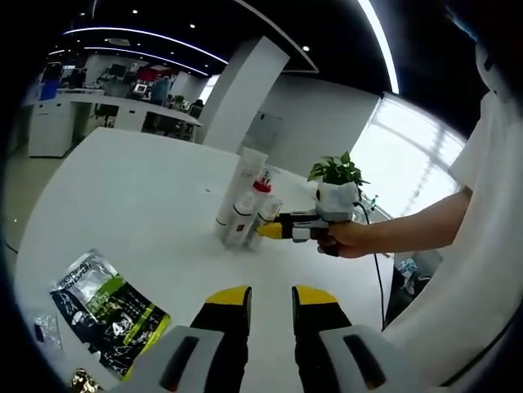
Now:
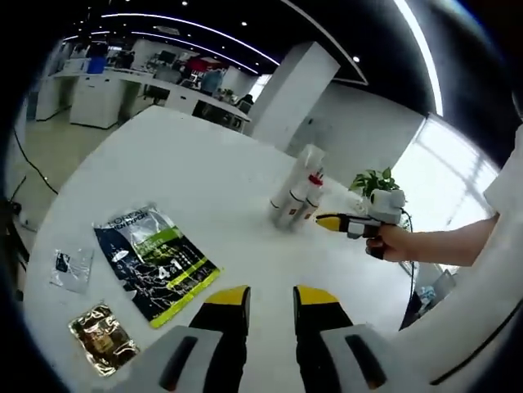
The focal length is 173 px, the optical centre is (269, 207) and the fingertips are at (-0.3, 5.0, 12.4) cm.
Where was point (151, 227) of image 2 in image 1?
[96, 279]
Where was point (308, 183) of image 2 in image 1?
[253, 193]
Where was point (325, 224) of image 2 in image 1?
[267, 233]
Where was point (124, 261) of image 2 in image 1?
[82, 323]
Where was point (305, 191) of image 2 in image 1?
[250, 202]
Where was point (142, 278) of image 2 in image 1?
[101, 338]
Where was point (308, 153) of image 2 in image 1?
[248, 160]
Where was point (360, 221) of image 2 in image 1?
[306, 224]
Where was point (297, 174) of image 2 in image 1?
[237, 186]
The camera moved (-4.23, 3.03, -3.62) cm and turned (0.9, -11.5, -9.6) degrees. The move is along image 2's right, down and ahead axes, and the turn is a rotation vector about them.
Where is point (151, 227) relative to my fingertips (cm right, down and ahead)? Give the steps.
Same point in image 1: (96, 279)
Lens distortion: too large to triangulate
Depth ≈ 19.1 cm
Right of the camera ≈ -15.7 cm
Down from the camera ≈ 2.6 cm
From the fingertips = (right, down, depth) - fingertips = (-15.7, 2.6, 19.1) - (-0.3, 5.0, 12.4) = (-15.4, -2.4, 6.7) cm
If I closed now, would that point be between the fingertips? no
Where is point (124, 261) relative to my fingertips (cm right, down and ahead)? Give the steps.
Same point in image 1: (82, 323)
Lens distortion: too large to triangulate
Depth ≈ 13.5 cm
Right of the camera ≈ -16.1 cm
Down from the camera ≈ 6.1 cm
From the fingertips = (right, down, depth) - fingertips = (-16.1, 6.1, 13.5) - (-0.3, 5.0, 12.4) = (-15.8, 1.1, 1.1) cm
If I closed now, would that point be between the fingertips? no
